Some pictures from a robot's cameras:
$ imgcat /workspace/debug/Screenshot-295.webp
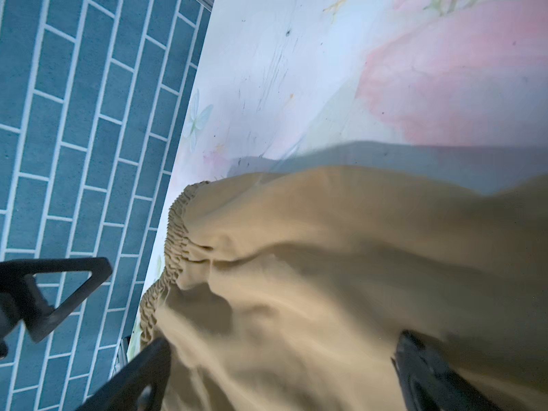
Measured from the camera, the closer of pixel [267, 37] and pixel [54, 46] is pixel [267, 37].
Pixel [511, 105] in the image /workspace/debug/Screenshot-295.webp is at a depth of 0.10m.
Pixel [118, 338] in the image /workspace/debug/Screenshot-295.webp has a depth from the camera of 0.55m.
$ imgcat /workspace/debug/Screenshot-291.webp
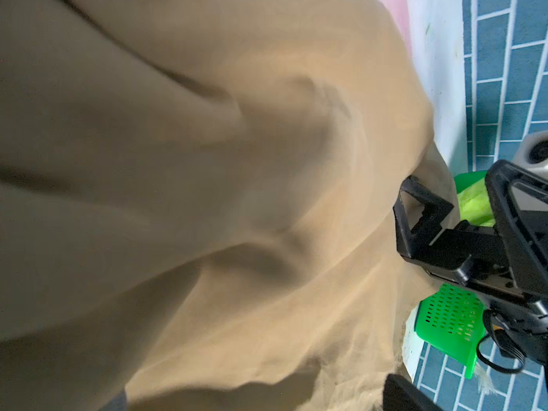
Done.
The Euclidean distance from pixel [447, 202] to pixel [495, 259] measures 0.07m.
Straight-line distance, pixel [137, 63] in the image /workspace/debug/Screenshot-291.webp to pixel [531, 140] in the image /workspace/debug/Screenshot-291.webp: 0.29m.
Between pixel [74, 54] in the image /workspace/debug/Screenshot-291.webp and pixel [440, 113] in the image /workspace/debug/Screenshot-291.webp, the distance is 0.45m.
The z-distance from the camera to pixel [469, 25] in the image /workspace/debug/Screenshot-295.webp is 0.12m.
